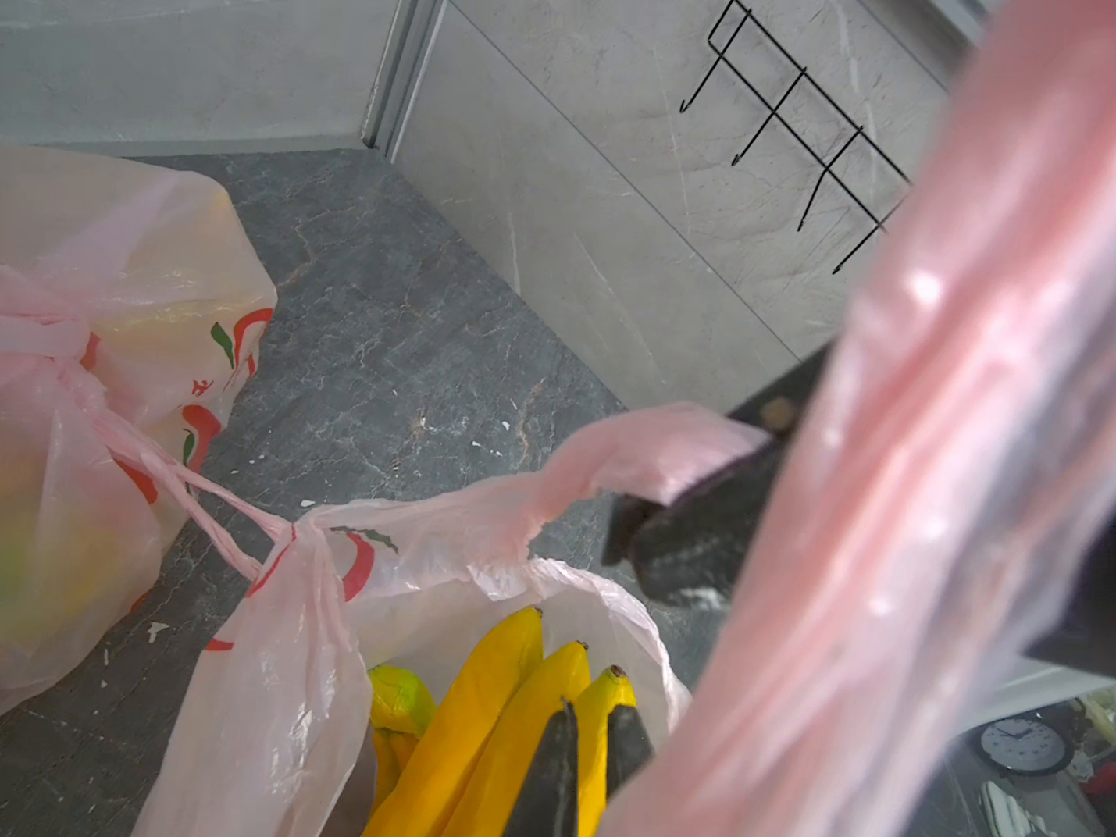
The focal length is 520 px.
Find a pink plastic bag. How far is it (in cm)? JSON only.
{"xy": [59, 290], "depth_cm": 22.4}
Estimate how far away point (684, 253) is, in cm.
63.6
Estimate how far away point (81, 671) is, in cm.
26.8
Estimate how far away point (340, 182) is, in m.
0.599
